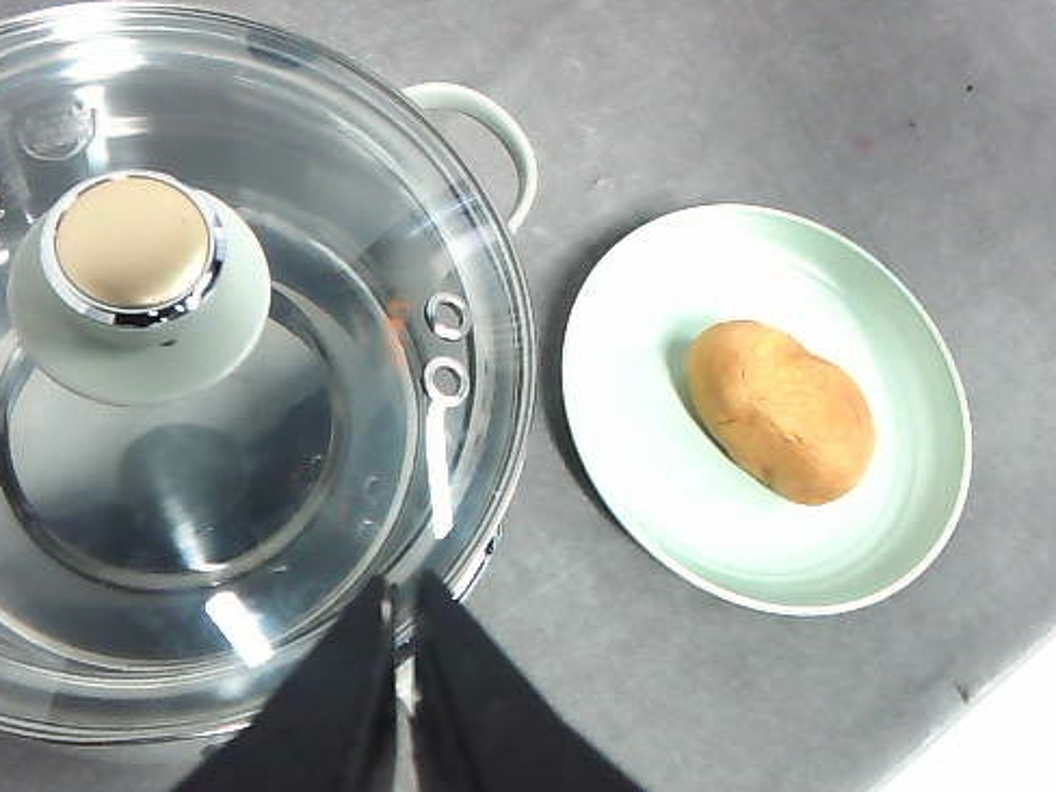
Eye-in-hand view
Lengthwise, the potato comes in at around 9 cm.
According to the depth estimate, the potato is 45 cm from the camera.
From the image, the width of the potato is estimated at 6 cm.
